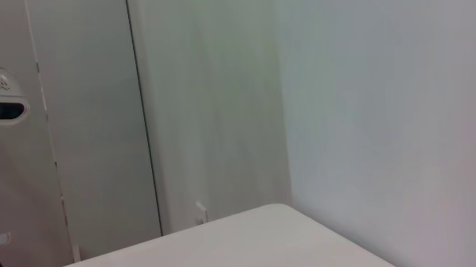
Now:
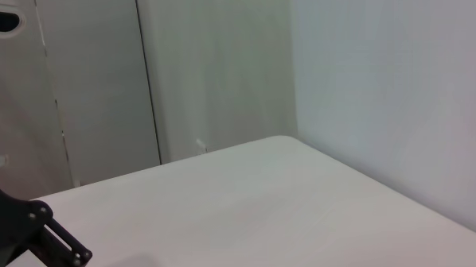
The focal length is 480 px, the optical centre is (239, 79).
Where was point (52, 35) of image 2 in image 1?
[54, 99]
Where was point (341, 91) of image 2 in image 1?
[332, 158]
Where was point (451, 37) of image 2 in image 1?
[428, 110]
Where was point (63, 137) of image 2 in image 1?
[62, 201]
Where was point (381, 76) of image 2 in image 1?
[367, 145]
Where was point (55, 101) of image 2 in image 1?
[55, 165]
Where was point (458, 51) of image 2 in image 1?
[435, 123]
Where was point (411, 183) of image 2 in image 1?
[402, 251]
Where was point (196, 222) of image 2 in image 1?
out of view
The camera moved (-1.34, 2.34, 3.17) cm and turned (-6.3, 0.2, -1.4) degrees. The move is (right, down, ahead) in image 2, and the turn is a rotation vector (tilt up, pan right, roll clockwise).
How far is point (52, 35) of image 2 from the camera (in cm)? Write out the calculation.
In image 1: (54, 99)
Lens distortion: small
With the camera's turn undone = (54, 99) rotated by (6.3, -0.2, 1.4) degrees = (52, 42)
Shift in y = 42 - 35 = 7 px, too small to triangulate
Depth ≈ 188.9 cm
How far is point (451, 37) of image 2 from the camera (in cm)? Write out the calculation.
In image 1: (428, 110)
Lens distortion: small
With the camera's turn undone = (428, 110) rotated by (6.3, -0.2, 1.4) degrees = (426, 62)
Shift in x = 426 - 451 = -25 px
Pixels from centre = 426 - 239 = 187 px
Depth = (focal length × move right - pixels from centre × move ahead) / shift = (480 × (-1.34) - 187 × 3.17) / (-25) = (-643.2 - 592.79) / (-25) = -1235.99 / (-25) = 49.4 cm
